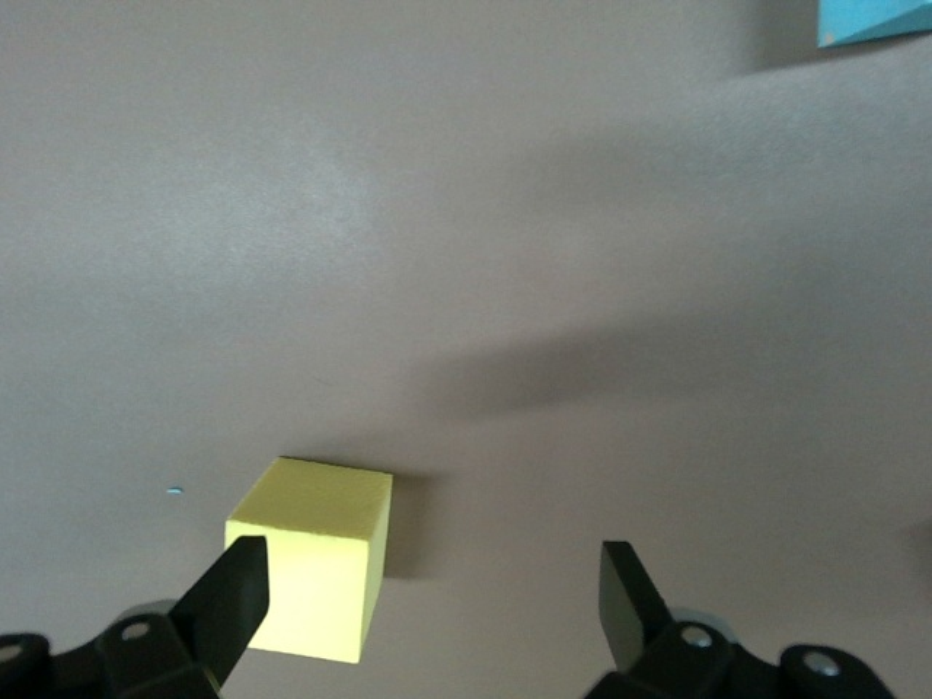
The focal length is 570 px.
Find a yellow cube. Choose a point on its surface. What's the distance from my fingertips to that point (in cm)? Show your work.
Where the fingertips would meet: pixel (435, 569), depth ~ 16.4 cm
Yellow cube: pixel (309, 557), depth ~ 23.1 cm
Forward = object depth - fingertip depth = 23.1 - 16.4 = 6.7 cm
Right of the fingertips ~ -5.6 cm
Down from the fingertips ~ 2.1 cm
Straight-line distance = sqrt(forward**2 + right**2 + down**2) = sqrt(6.7**2 + (-5.6)**2 + 2.1**2) = 9.0 cm
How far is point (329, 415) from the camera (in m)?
0.279
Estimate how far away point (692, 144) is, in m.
0.240
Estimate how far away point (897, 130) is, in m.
0.236
